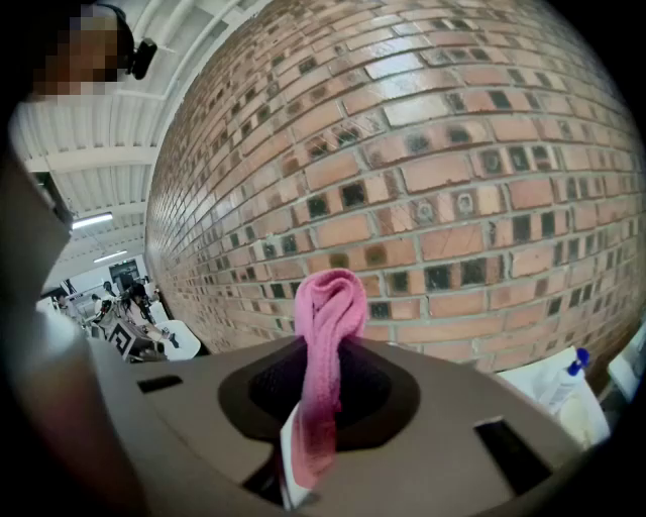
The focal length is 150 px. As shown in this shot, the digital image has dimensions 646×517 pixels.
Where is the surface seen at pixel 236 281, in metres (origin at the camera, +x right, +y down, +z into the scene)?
(-0.323, 0.089, 0.527)

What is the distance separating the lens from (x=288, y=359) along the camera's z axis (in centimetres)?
7.4

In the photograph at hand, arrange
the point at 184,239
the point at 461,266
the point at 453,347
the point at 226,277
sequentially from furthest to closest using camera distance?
the point at 184,239 > the point at 226,277 > the point at 453,347 > the point at 461,266

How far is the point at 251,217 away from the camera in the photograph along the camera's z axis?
0.396m

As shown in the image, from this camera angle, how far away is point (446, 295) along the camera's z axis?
0.733ft

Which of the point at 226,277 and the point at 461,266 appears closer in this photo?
the point at 461,266

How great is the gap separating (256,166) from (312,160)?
0.170 meters

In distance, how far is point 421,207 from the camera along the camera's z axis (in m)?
0.213

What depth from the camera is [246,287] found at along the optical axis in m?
0.503

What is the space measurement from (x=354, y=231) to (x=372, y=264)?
0.226 feet

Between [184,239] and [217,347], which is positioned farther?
[217,347]

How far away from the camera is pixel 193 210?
0.598 metres

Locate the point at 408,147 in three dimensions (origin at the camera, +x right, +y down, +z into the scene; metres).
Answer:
(0.138, -0.177, 0.196)

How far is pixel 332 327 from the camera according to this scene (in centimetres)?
9.4

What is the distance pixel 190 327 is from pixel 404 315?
257.5cm

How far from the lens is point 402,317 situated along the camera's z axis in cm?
27.3

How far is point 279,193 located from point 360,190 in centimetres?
19.0
